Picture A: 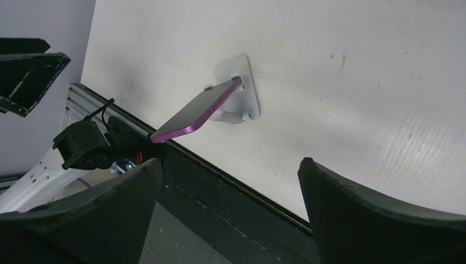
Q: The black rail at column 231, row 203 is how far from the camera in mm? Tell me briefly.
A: Maybe 422 millimetres.
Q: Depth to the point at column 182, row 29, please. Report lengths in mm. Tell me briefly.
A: Roughly 459 millimetres.
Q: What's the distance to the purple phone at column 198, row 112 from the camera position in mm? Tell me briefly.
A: Depth: 262 millimetres.
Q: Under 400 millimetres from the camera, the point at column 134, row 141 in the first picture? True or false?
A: false
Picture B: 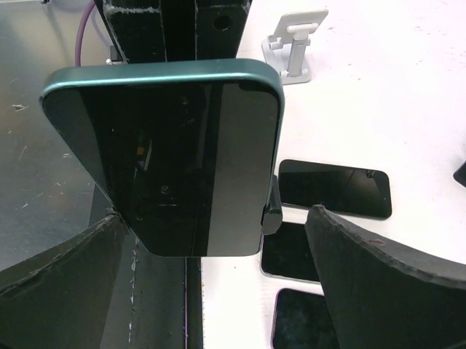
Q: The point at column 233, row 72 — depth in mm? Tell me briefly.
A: Looks like 93 millimetres.
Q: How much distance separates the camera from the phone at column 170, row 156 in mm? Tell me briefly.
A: Its depth is about 122 millimetres.
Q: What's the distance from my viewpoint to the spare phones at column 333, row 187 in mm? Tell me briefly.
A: It's 434 millimetres away.
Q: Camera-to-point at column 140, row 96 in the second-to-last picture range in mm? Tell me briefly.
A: Depth: 528 millimetres.
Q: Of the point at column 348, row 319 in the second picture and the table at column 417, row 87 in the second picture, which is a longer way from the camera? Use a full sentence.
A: The table at column 417, row 87 in the second picture is further away.
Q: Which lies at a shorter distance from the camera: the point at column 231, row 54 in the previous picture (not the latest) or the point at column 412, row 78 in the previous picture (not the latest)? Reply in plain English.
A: Closer: the point at column 412, row 78 in the previous picture (not the latest)
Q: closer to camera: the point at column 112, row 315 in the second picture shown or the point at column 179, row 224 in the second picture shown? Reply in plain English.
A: The point at column 112, row 315 in the second picture shown, I think.
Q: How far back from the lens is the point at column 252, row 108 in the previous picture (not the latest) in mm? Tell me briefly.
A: About 390 millimetres from the camera.
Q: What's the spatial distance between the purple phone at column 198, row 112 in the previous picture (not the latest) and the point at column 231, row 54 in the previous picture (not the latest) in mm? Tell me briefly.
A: About 188 millimetres.
